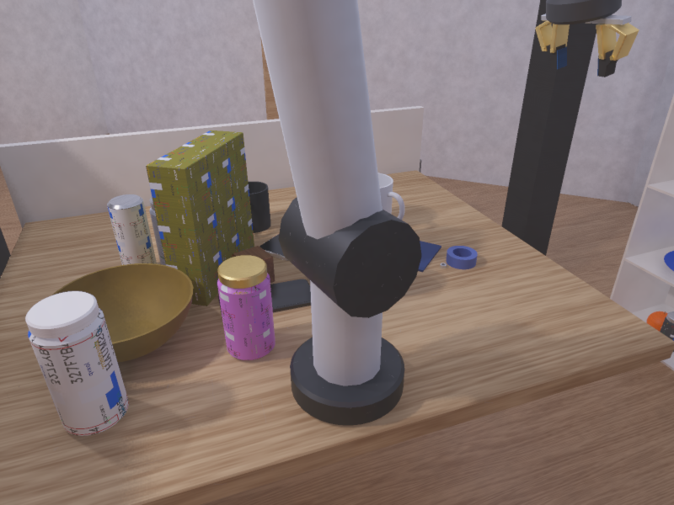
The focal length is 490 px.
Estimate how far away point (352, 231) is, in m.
0.443
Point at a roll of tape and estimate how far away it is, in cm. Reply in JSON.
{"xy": [461, 257], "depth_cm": 83.7}
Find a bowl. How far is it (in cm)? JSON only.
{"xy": [138, 305], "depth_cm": 72.8}
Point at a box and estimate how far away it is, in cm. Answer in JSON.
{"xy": [202, 207], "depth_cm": 69.9}
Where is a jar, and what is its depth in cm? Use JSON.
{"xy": [246, 307], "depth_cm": 59.4}
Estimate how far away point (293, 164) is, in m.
0.436
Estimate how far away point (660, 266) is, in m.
1.569
